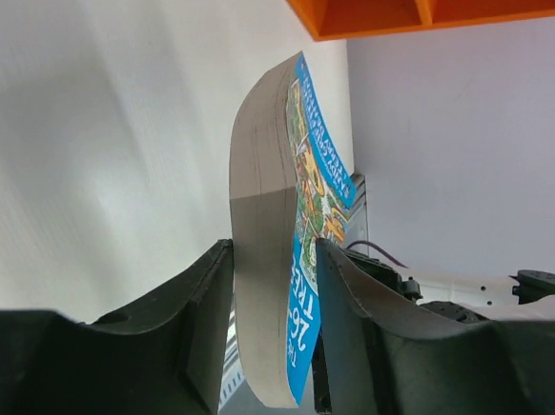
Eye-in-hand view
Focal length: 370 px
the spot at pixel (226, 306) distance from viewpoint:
12.5cm
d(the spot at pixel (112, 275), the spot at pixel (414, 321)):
35.5cm
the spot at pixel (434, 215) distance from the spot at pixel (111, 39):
74.6cm
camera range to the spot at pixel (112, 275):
36.6cm
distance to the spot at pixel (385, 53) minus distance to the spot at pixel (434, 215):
-12.4cm
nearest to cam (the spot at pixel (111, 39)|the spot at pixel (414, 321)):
The spot at pixel (414, 321)
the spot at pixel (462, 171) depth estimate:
76.8cm
